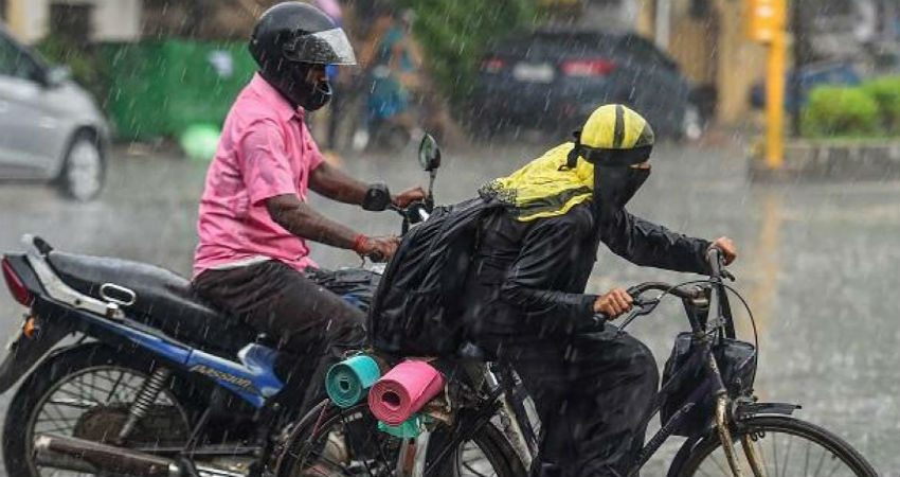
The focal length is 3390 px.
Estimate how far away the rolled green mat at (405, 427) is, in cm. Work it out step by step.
Endpoints: (378, 428), (424, 420)
Physical span ~ 12.5 cm
Apparent span = sqrt((424 - 378)**2 + (428 - 420)**2) = 47 px
Depth = focal length * physical span / apparent span = 3390 * 12.5 / 47 = 901.6 cm
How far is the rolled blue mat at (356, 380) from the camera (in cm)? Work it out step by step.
Endpoints: (326, 393), (380, 367)
Physical span ~ 16.3 cm
Apparent span = sqrt((380 - 326)**2 + (393 - 367)**2) = 60 px
Depth = focal length * physical span / apparent span = 3390 * 16.3 / 60 = 921.0 cm
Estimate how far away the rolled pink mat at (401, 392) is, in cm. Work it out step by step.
Endpoints: (374, 416), (435, 366)
Physical span ~ 20.8 cm
Apparent span = sqrt((435 - 374)**2 + (416 - 366)**2) = 79 px
Depth = focal length * physical span / apparent span = 3390 * 20.8 / 79 = 892.6 cm
